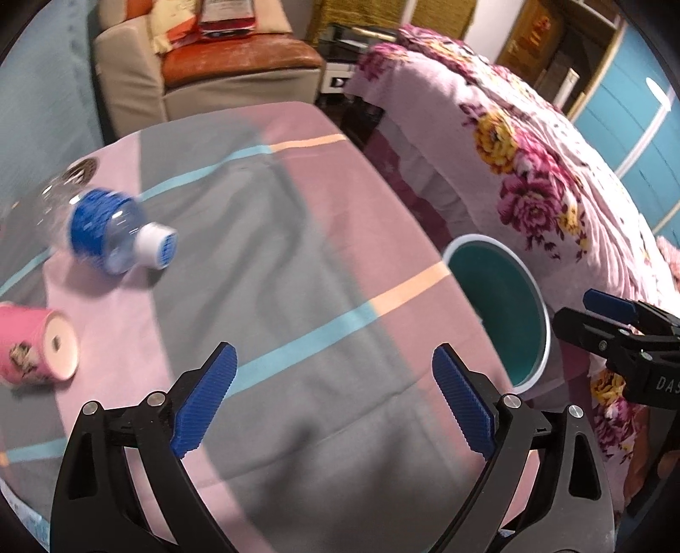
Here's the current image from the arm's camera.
the table located at <298, 255>-the surface at <254, 400> closer to camera: the surface at <254, 400>
measured depth of the surface at <270, 251>: 203 millimeters
depth of the surface at <384, 476>: 139 millimeters
true distance the surface at <463, 468> to the table located at <298, 255>: 222 millimeters
